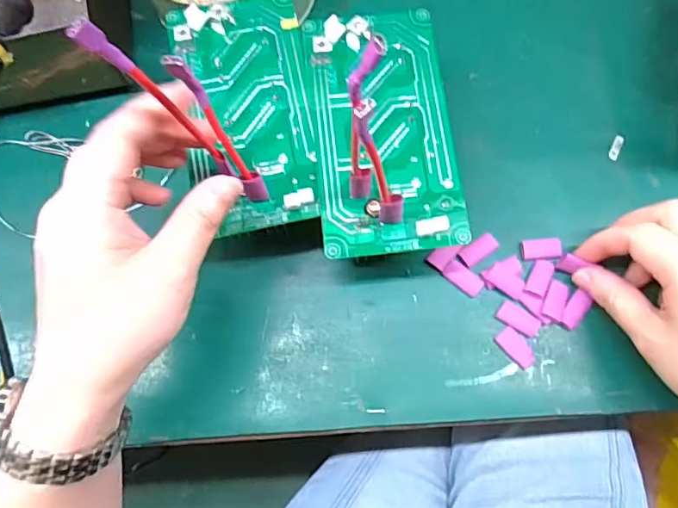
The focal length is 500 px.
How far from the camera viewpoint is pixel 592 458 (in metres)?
0.412

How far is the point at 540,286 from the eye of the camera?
0.306 metres

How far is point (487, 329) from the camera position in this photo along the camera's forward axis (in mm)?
305

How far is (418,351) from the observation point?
1.004ft

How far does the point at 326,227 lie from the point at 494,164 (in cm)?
14.1

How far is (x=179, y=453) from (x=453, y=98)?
0.888 meters

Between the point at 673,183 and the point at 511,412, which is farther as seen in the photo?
the point at 673,183

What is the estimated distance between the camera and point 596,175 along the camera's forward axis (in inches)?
13.01

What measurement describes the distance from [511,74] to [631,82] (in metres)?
0.084

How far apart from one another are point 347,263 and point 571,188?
0.157 meters

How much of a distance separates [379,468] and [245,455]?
668 mm

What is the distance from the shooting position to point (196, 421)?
11.88 inches

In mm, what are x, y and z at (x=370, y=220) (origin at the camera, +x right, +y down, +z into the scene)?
(17, -18, 275)

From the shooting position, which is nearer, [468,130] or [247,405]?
[247,405]

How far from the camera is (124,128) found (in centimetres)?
21.5

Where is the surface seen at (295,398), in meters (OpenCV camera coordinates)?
(-0.026, 0.086, 0.302)

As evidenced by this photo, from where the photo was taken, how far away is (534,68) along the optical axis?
0.351 metres

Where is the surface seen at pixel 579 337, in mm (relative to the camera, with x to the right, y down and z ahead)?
(147, 51, 302)

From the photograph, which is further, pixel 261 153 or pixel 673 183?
pixel 673 183

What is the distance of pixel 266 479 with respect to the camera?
3.490 ft

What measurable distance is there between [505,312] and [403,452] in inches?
9.15
